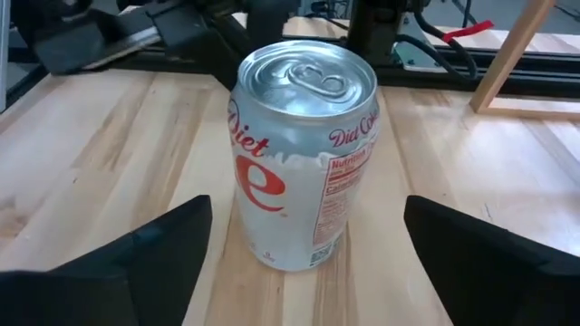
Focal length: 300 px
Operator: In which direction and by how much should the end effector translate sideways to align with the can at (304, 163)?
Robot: 0.5 cm left
